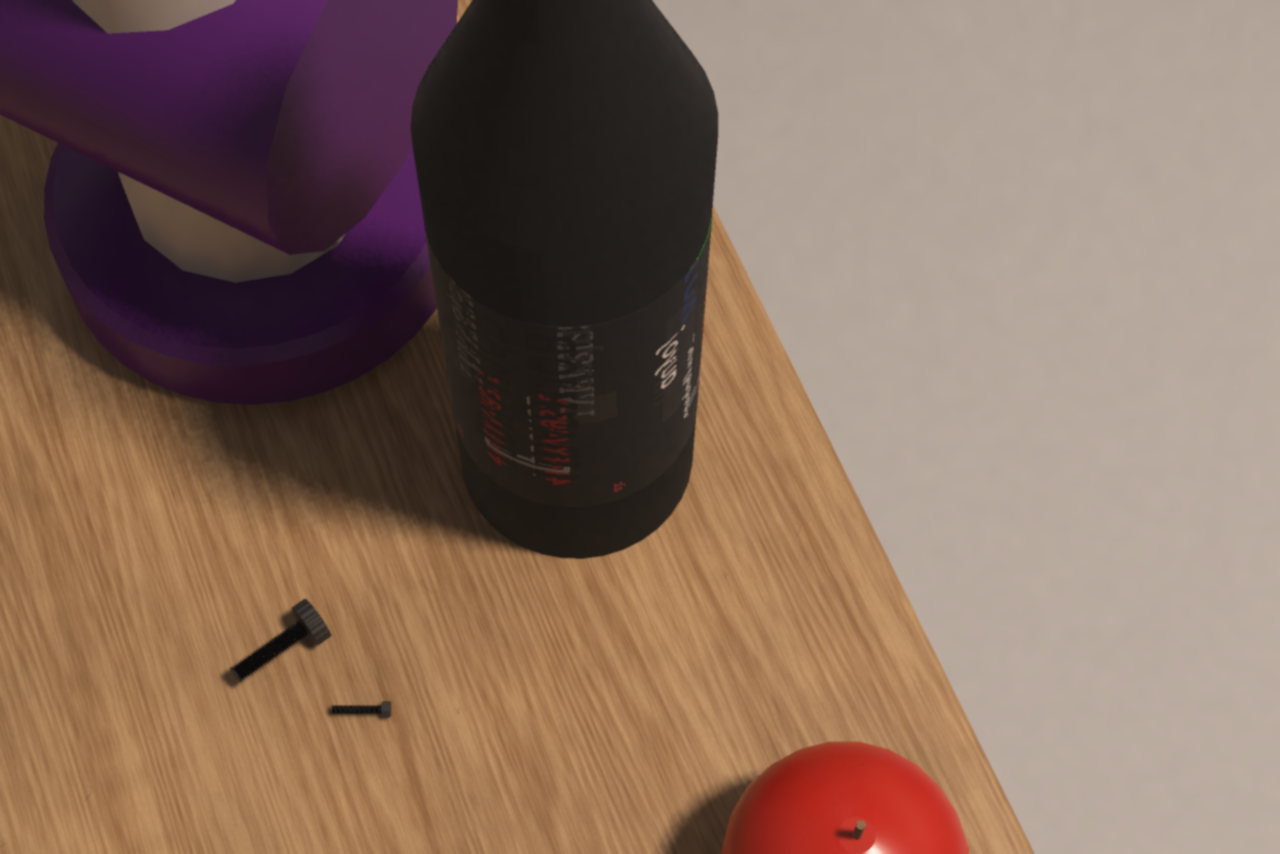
* **straight-line distance the surface at (483, 424) to the surface at (415, 776) (inches):** 4
* **straight-line distance the surface at (563, 638) to the surface at (449, 429) (inches):** 3
* **straight-line distance the bolt at (364, 709) to the surface at (671, 346) (inches):** 6
